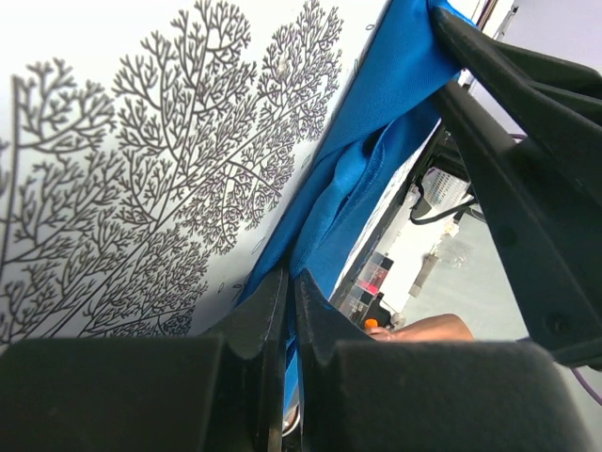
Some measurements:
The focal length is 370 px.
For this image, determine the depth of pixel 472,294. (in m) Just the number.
2.55

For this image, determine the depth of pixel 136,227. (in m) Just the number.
0.07

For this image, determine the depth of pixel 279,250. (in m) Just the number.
0.13

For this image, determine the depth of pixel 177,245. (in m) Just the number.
0.08

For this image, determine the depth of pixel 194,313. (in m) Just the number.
0.11

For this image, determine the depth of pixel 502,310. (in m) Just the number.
2.50

